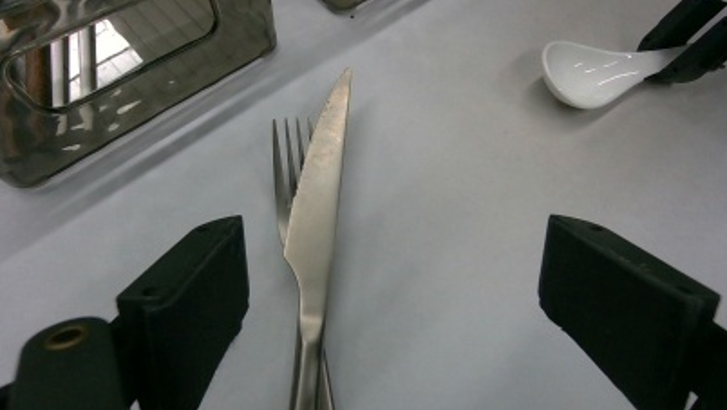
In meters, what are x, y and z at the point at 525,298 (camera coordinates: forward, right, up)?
(0.180, 0.074, -0.043)

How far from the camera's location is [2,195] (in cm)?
18.2

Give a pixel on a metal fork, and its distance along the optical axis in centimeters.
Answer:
(283, 212), 18.5 centimeters

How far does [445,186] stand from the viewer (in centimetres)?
20.0

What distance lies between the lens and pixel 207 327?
76 mm

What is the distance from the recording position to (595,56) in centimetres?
22.6

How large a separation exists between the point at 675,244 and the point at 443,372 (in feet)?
0.448

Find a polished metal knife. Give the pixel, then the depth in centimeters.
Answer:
[319,217], 16.8 centimeters

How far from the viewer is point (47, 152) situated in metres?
0.172

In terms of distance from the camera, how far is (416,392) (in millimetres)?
161

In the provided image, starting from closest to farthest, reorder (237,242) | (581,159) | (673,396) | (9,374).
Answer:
(673,396) → (237,242) → (9,374) → (581,159)

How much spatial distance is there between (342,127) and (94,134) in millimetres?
116

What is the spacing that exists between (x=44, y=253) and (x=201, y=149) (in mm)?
82

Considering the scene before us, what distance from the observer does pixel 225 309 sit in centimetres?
8.4

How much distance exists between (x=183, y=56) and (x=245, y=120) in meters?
0.040

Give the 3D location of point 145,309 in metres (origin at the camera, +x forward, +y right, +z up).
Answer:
(0.061, -0.034, -0.017)

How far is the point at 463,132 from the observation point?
21.4cm

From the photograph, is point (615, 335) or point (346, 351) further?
point (346, 351)

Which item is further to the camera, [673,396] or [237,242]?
[237,242]
